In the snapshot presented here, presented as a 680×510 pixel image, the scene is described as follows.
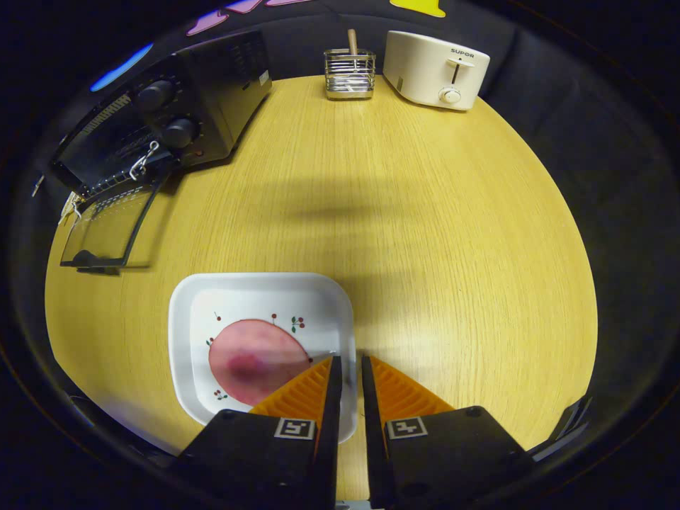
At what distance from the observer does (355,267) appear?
0.172 m

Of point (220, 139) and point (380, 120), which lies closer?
point (220, 139)

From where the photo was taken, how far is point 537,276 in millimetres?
166

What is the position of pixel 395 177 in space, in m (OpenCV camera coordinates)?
(0.055, -0.090, 0.212)

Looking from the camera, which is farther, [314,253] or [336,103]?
[336,103]

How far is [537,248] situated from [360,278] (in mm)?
202

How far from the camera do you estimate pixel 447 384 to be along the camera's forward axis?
0.132 m

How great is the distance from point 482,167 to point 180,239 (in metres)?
0.355

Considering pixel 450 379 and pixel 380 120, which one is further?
pixel 380 120

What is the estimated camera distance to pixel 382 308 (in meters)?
0.159

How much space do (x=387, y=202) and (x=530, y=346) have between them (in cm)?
21.1

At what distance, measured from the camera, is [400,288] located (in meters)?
0.165

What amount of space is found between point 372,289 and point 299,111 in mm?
310

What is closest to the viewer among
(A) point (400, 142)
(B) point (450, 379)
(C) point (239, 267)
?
(B) point (450, 379)

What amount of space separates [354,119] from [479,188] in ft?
0.642

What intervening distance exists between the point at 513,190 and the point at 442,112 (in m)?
0.196

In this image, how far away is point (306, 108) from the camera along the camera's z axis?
0.279 metres

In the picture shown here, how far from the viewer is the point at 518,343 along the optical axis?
141 mm

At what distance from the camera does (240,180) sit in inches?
8.47

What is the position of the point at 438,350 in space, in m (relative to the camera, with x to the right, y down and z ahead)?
(0.072, 0.082, 0.144)

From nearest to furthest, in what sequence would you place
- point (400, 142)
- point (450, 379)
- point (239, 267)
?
point (450, 379) → point (239, 267) → point (400, 142)

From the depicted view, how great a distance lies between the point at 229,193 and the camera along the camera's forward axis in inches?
8.19

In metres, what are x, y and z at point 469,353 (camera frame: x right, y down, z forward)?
(0.100, 0.088, 0.141)
